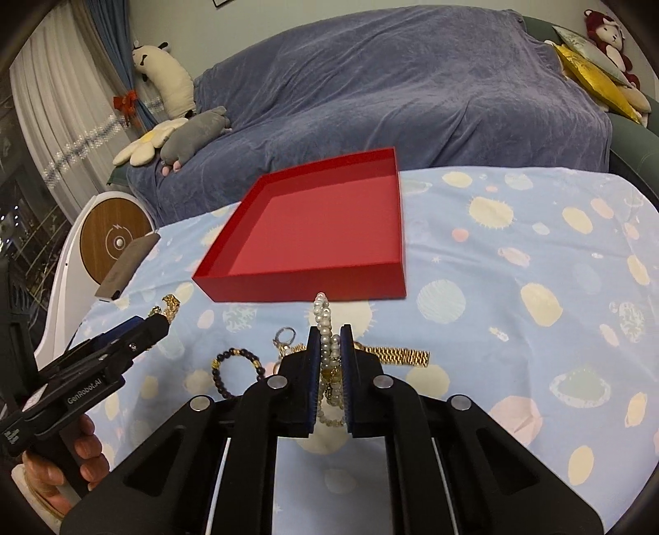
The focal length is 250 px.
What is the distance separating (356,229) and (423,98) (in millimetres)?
710

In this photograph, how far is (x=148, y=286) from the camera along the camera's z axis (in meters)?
0.391

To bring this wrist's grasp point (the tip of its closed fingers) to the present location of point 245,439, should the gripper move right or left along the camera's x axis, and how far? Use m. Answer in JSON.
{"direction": "left", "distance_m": 0.023}

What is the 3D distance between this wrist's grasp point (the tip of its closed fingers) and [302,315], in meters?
0.126

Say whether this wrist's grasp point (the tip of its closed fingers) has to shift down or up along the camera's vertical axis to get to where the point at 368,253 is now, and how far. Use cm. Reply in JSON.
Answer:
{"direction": "up", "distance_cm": 5.2}

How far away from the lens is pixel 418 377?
0.582 feet

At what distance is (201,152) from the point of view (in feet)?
3.371

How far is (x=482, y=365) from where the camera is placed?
164mm

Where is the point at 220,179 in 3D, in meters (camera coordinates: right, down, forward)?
(-0.447, -0.358, 0.924)

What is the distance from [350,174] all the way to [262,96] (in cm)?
111.1

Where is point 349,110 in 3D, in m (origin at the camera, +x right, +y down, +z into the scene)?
(0.070, -0.546, 0.758)

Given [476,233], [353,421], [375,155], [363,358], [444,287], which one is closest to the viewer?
[353,421]

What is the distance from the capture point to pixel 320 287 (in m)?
0.237

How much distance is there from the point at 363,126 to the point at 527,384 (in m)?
0.792

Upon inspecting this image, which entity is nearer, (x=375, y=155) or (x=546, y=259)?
(x=546, y=259)

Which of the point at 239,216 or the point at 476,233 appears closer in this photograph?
the point at 476,233

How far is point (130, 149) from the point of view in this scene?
38.22 inches

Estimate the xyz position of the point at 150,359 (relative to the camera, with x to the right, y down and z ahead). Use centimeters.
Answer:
(-24.5, 12.6, 26.7)

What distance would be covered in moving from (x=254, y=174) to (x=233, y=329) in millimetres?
767

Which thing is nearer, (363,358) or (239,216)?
(363,358)

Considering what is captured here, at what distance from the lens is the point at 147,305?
0.355 metres

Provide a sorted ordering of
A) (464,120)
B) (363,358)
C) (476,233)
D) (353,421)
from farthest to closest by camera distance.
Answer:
(464,120)
(476,233)
(363,358)
(353,421)

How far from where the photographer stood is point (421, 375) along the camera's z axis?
17.7 centimetres

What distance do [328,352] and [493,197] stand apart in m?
0.313

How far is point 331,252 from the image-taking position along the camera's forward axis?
30.4 cm

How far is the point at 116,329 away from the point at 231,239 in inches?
8.60

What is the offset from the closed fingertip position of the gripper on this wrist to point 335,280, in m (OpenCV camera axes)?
(0.004, -0.025, 0.095)
